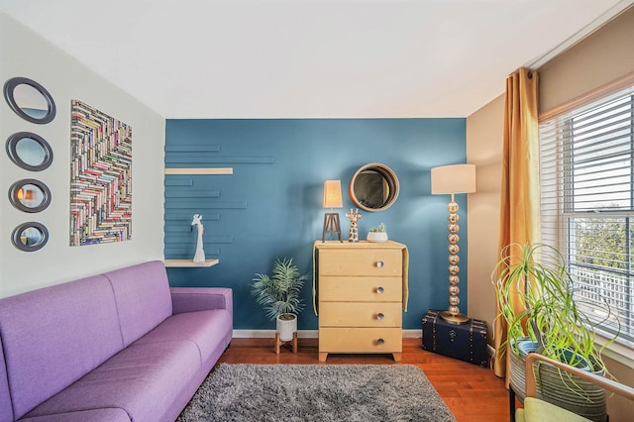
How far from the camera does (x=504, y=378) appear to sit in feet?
6.89

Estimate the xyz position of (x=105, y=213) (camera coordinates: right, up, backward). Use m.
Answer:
(-1.74, -0.02, -2.09)

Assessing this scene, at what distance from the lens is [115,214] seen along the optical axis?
2.20 meters

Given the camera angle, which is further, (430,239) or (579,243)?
(430,239)

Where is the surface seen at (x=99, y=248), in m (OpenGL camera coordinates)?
(-1.73, -0.30, -2.03)

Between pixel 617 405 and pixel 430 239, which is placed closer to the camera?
pixel 617 405

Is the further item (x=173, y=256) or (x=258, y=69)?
(x=173, y=256)

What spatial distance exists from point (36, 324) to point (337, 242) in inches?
81.3

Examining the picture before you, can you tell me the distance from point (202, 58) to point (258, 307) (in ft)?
7.90

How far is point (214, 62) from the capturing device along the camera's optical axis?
6.07 ft

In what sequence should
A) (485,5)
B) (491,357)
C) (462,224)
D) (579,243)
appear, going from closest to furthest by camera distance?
1. (485,5)
2. (579,243)
3. (491,357)
4. (462,224)

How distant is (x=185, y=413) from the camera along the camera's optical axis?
5.58 feet

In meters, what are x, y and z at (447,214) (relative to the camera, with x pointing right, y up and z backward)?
(1.47, -0.04, -2.86)

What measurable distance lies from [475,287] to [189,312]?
2834 millimetres

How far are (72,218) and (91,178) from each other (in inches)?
13.3

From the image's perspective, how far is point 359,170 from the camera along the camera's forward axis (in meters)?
2.80

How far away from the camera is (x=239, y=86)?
219 cm

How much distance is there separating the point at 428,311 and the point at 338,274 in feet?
3.81

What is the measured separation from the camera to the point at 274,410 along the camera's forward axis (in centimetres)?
171

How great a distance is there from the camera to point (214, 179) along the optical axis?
9.50 ft

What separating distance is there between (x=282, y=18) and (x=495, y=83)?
1.85m

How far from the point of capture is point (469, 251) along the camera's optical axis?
9.11 feet

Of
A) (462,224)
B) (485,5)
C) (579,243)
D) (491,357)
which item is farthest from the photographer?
(462,224)
